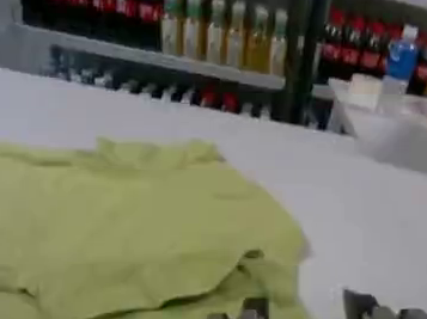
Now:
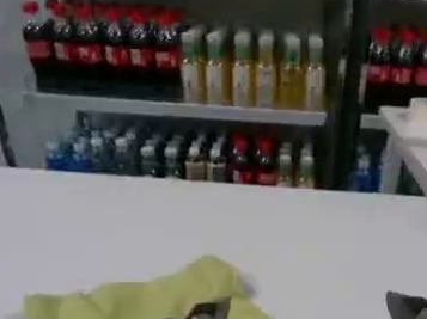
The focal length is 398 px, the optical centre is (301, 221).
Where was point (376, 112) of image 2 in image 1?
[325, 83]
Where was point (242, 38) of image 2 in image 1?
[218, 3]
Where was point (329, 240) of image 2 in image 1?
[275, 147]
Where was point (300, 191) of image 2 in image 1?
[258, 120]
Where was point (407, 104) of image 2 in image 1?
[349, 78]
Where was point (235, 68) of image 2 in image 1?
[209, 29]
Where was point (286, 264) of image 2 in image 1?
[246, 153]
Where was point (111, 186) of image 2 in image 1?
[123, 99]
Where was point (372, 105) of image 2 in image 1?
[323, 78]
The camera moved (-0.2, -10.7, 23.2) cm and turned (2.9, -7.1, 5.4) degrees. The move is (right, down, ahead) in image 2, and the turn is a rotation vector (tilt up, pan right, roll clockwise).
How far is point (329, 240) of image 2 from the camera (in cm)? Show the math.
In image 1: (275, 147)
Lens distortion: small
With the camera's turn undone = (275, 147) rotated by (-2.9, 7.1, -5.4) degrees = (318, 168)
Parallax in y = 168 - 240 = -72 px
Pixels from centre = 168 - 221 = -53 px
Depth = (focal length * move down - pixels from centre * move ahead) / parallax = (398 * (-10.7) - (-53) * 23.2) / (-72) = (-4258.6 - (-1229.6)) / (-72) = -3029 / (-72) = 42.1 cm
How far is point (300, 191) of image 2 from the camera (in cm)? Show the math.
In image 1: (258, 120)
Lens distortion: small
With the camera's turn undone = (258, 120) rotated by (-2.9, 7.1, -5.4) degrees = (299, 144)
Parallax in y = 144 - 191 = -47 px
Pixels from centre = 144 - 221 = -77 px
Depth = (focal length * move down - pixels from centre * move ahead) / parallax = (398 * (-10.7) - (-77) * 23.2) / (-47) = (-4258.6 - (-1786.4)) / (-47) = -2472.2 / (-47) = 52.6 cm
